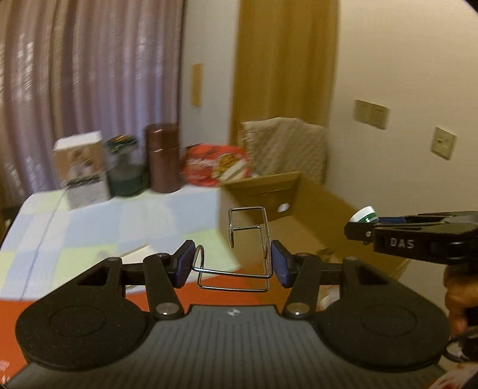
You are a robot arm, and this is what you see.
Given a 50 millimetres finger opening, is the red food packet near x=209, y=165 too wide? (yes/no)
Answer:
Yes.
For horizontal centring in the photo, must the brown cylindrical canister travel left or right?
Answer:
Right.
